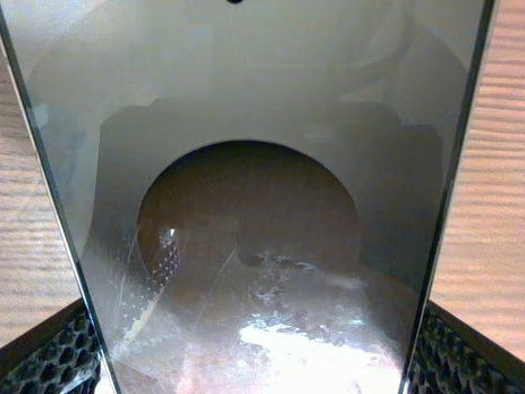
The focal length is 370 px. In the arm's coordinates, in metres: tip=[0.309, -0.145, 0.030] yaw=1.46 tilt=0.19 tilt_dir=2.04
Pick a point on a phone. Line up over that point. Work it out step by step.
Phone: pixel (245, 110)
Spot straight below the gripper: (250, 320)
Error right in the image ≈ -0.003 m
Error up in the image ≈ 0.056 m
Image right, in the arm's axes = (cos(yaw), sin(yaw)) = (cos(1.46), sin(1.46)) = (0.111, 0.994)
Image up, in the arm's axes = (-sin(yaw), cos(yaw)) = (-0.994, 0.111)
Move = error right × image right + error up × image up = -0.003 × (0.111, 0.994) + 0.056 × (-0.994, 0.111) = (-0.056, 0.003) m
New position = tip + move = (0.309, -0.145) + (-0.056, 0.003) = (0.253, -0.142) m
Length of the move = √((-0.056)² + 0.003²) = 0.056 m
Lined up already (within 0.02 m)? 0.056 ≥ 0.02, so no
